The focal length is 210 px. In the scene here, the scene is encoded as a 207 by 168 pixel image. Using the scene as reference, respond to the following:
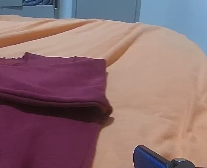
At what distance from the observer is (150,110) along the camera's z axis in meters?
0.305

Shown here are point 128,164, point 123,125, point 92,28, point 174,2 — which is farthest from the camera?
point 174,2

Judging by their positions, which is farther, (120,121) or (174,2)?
(174,2)

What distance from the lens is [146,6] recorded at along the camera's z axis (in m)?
2.885

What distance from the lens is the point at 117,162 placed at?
209 mm

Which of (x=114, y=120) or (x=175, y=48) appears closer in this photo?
(x=114, y=120)

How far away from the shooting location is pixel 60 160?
0.632 ft

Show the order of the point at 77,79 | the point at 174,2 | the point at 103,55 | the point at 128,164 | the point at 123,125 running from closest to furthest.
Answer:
the point at 128,164 → the point at 123,125 → the point at 77,79 → the point at 103,55 → the point at 174,2

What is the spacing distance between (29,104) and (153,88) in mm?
204

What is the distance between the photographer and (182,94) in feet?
1.153

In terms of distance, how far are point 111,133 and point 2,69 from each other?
20.4 cm

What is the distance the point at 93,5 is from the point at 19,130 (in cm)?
282.2

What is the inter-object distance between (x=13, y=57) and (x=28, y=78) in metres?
0.147

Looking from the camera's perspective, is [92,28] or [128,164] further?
[92,28]

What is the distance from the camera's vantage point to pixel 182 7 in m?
2.397

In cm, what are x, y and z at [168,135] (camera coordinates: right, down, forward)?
(8.3, 6.3, 26.0)

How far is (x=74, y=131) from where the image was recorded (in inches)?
9.42

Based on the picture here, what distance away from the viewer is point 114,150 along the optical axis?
0.227m

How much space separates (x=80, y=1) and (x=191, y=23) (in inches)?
57.18

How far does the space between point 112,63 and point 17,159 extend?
0.320 meters

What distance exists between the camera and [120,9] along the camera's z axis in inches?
113.12

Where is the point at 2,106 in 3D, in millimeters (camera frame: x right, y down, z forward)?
(-125, 27, 247)

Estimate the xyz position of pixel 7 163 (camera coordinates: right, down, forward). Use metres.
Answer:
(-0.084, 0.071, 0.170)
